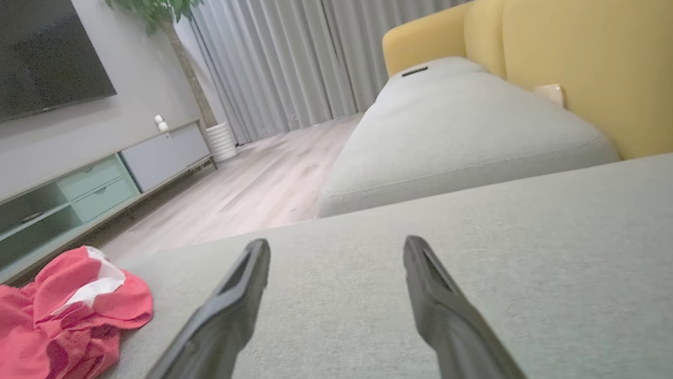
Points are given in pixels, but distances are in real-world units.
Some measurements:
direct distance pixel (632,210)–pixel (524,328): 6.9 in
direct distance pixel (595,72)–pixel (131,67): 132.8 in
direct distance pixel (440,160)–pixel (141,340): 21.6 in
depth of pixel (350,88): 149.6 in
pixel (141,340) farther than pixel (524,328) by: 4.5 in
depth margin pixel (131,67) over pixel (595,72): 91.4 in
depth at pixel (632,210): 11.2 in
